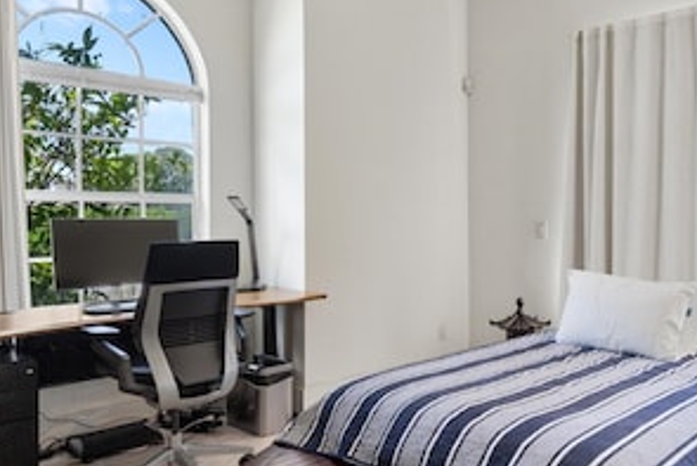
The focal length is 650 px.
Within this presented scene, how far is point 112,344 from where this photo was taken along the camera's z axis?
10.6 feet

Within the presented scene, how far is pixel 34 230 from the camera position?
386cm

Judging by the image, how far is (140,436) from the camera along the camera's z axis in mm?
3796

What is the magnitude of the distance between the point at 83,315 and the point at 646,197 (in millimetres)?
2911

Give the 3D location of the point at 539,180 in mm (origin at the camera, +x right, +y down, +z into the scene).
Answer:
(1305, -354, 4235)

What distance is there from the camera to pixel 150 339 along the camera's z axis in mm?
2992

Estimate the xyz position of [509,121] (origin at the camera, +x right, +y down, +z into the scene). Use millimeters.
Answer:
(1139, -782, 4425)

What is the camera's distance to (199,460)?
3528mm

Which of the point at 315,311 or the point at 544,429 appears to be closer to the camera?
the point at 544,429

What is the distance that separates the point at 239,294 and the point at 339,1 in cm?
186

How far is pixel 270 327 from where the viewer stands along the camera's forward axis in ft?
13.8

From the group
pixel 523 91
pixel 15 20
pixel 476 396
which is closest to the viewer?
pixel 476 396

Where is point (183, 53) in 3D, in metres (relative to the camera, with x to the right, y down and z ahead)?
(-0.94, -1.10, 4.32)

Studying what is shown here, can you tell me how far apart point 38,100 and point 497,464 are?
10.2ft

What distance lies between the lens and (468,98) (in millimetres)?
4722

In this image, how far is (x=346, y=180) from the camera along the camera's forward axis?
13.6ft

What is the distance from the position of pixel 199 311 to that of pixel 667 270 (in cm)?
241

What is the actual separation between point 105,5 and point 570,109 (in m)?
2.75

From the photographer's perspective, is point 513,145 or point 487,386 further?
point 513,145

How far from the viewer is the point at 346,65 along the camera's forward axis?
163 inches

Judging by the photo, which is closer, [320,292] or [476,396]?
[476,396]

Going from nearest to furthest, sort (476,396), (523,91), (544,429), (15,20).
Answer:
(544,429) < (476,396) < (15,20) < (523,91)

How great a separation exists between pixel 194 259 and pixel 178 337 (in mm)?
353
